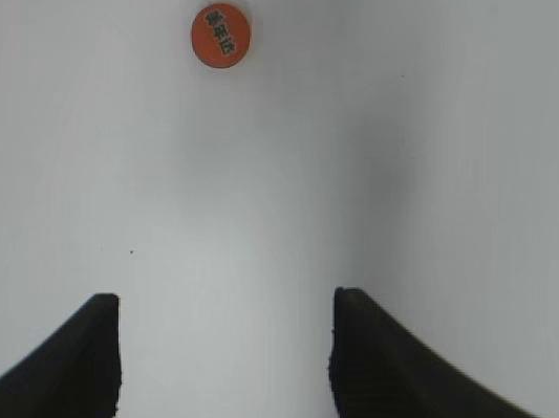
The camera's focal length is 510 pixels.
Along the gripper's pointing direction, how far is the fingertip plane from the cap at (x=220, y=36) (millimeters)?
161 mm
